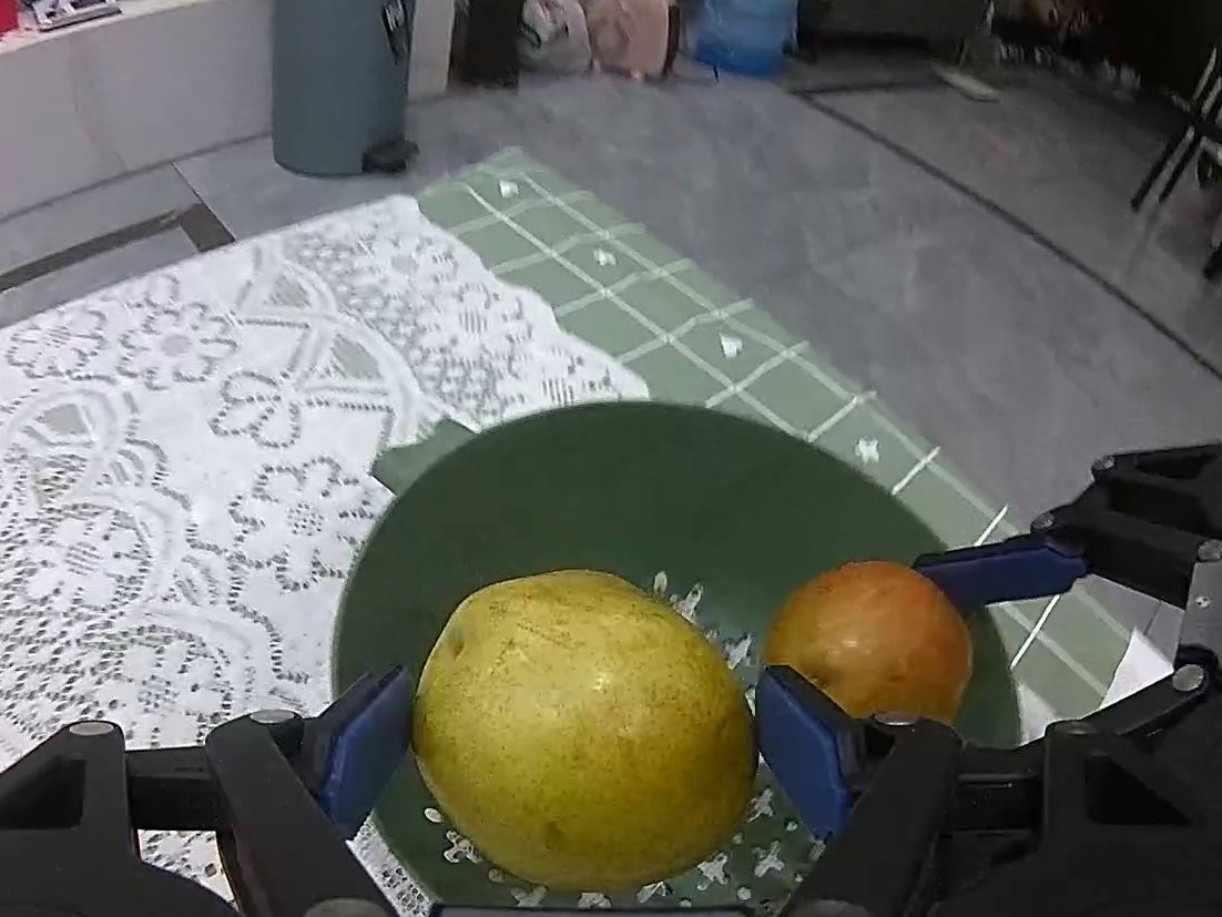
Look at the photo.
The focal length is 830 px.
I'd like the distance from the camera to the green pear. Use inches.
Roughly 4.9 in.
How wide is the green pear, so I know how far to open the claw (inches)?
Maybe 2.4 in.
